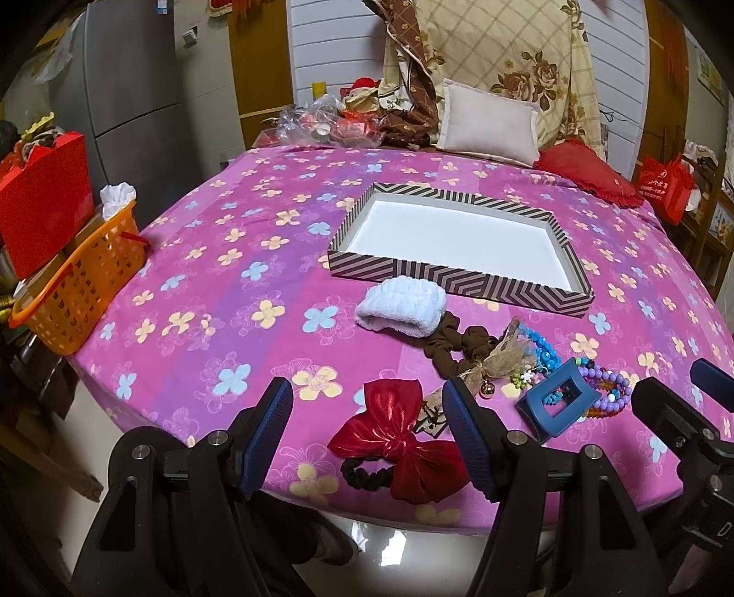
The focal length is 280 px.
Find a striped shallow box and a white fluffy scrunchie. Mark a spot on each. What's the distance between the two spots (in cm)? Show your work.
Striped shallow box: pixel (345, 264), depth: about 32.5 cm
White fluffy scrunchie: pixel (408, 305), depth: about 24.0 cm
Gap across the image: about 7.8 cm
Depth gap = 32.5 - 24.0 = 8.5 cm
Straight-line distance = sqrt(gap across the image^2 + depth gap^2) = sqrt(7.8^2 + 8.5^2) = 11.5 cm
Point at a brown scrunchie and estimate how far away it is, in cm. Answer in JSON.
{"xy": [475, 343], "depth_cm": 23.7}
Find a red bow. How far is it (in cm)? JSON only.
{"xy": [429, 471], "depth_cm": 15.6}
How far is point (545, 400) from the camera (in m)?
0.21
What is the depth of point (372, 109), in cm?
93.4
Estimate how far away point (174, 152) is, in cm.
97.6
